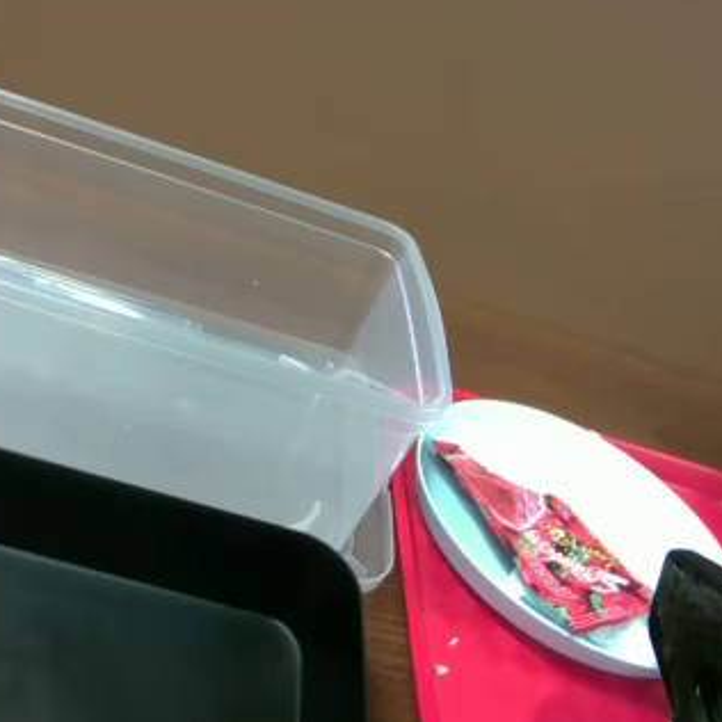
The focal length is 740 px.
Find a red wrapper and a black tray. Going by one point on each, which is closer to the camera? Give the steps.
Red wrapper: at (595, 597), depth ≈ 33.0 cm
Black tray: at (156, 618), depth ≈ 28.1 cm
Depths: 28.1 < 33.0
Answer: black tray
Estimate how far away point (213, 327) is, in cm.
45.4
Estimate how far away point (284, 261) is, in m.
0.438
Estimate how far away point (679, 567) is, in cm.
8.9
